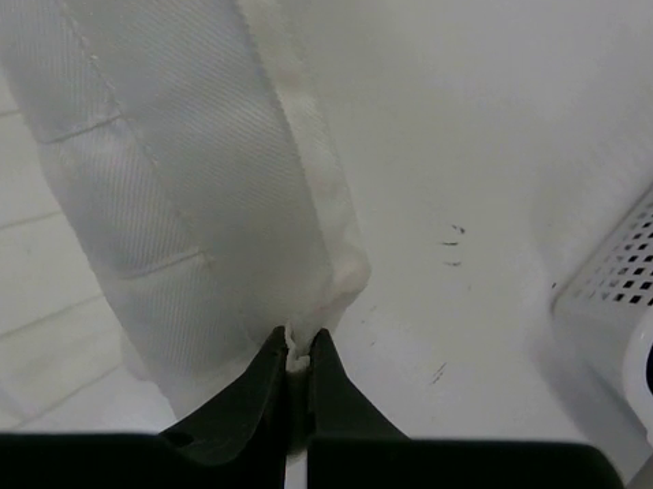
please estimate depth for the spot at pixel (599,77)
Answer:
approx. 36.6 centimeters
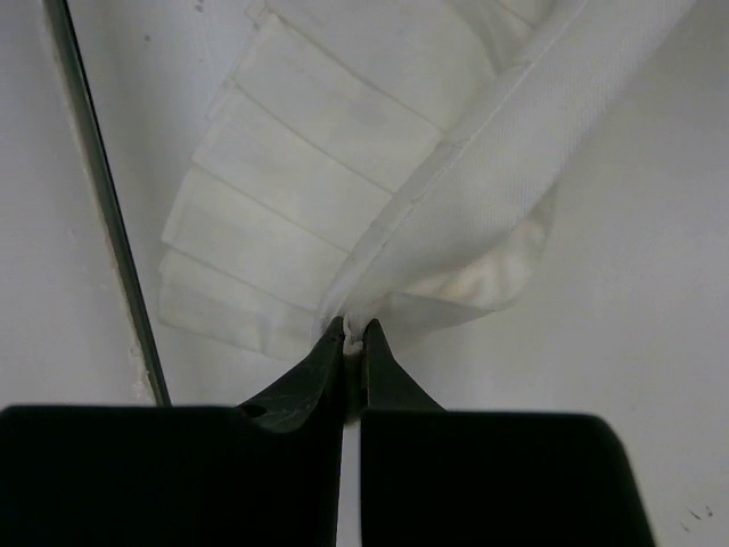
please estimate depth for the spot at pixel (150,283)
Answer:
approx. 32.0 centimeters
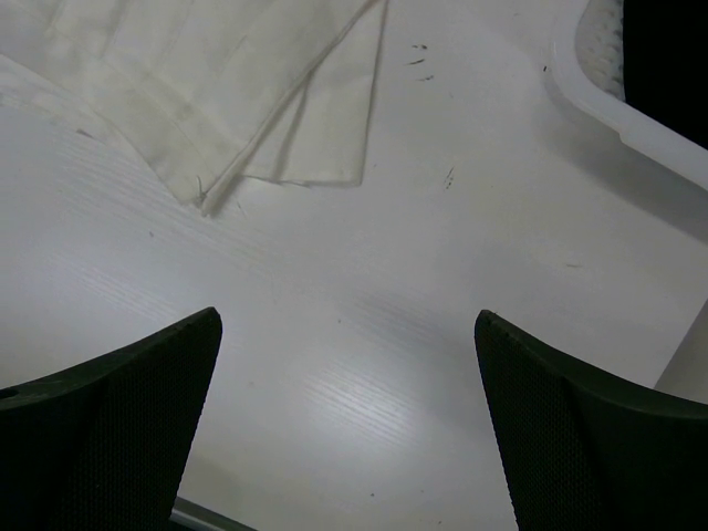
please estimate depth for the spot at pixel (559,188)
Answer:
approx. 33.0 centimeters
